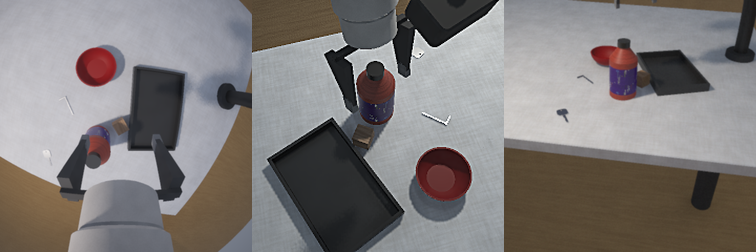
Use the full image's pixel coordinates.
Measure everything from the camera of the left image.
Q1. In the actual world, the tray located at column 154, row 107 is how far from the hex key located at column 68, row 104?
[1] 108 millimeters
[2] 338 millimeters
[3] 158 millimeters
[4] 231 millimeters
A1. [4] 231 millimeters

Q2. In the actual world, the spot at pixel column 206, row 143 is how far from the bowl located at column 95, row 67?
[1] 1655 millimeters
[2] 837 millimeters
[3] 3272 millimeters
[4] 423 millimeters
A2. [4] 423 millimeters

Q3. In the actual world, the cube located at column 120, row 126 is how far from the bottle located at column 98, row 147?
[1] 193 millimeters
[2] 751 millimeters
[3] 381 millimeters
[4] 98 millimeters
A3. [4] 98 millimeters

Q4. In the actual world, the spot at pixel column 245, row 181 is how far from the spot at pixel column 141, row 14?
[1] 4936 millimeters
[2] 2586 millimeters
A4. [2] 2586 millimeters

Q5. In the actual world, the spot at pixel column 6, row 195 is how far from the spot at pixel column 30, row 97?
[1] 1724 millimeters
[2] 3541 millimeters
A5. [1] 1724 millimeters

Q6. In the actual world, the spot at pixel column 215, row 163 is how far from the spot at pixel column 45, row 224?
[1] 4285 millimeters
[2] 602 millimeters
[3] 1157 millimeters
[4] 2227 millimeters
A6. [4] 2227 millimeters

